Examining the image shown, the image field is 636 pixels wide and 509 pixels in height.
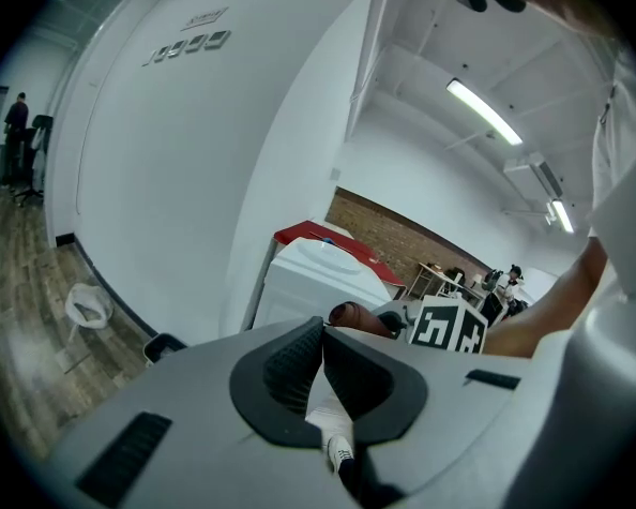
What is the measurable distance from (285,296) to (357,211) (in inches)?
108.59

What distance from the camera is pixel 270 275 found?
0.305 metres

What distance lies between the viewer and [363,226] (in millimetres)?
2873

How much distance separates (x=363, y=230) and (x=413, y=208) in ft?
3.340

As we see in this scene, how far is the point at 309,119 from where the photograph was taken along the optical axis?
557 mm

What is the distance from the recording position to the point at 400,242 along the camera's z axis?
2.869m

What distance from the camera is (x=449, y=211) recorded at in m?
2.525

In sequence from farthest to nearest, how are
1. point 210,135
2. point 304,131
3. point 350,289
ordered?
point 304,131 > point 210,135 > point 350,289

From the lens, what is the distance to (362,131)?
7.619 feet

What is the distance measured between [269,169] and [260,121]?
145mm

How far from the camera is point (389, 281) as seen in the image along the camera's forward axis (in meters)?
0.877

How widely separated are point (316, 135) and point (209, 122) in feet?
1.933

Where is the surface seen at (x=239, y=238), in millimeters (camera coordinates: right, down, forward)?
(-239, -48, 462)

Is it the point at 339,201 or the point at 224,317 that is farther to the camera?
the point at 339,201

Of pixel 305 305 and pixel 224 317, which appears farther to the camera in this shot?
pixel 224 317

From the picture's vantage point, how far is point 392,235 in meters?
2.851

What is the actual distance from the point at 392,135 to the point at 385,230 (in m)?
1.754

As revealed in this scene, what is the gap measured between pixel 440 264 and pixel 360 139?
9.511 ft

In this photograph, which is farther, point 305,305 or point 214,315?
point 214,315

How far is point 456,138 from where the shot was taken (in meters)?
1.921

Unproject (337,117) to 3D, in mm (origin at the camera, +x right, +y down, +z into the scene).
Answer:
(154, -1095, 1044)

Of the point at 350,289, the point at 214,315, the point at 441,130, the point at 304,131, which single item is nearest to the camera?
the point at 350,289

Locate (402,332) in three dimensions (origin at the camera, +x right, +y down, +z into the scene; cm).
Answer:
(12.4, 11.7, 21.0)
